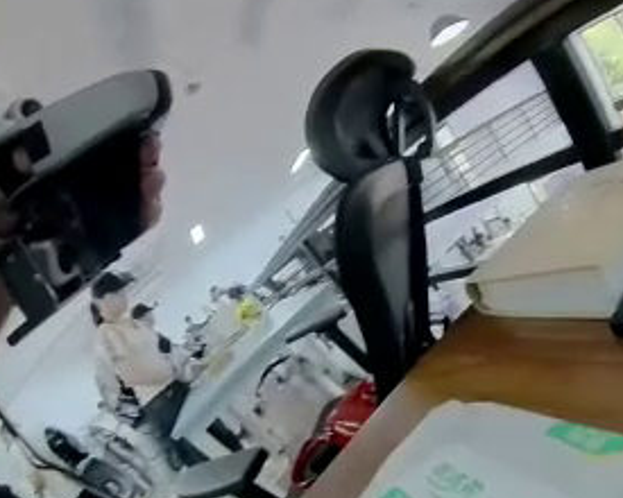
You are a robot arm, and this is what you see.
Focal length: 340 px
The surface at [413, 26] to the surface at [587, 279], how far?
Answer:
584.1cm.
Seen from the camera, which is farther off, the surface at [413, 26] or the surface at [433, 449]?
Answer:
The surface at [413, 26].
The surface at [456, 349] from the surface at [560, 30], distance?
Answer:
43.7cm.
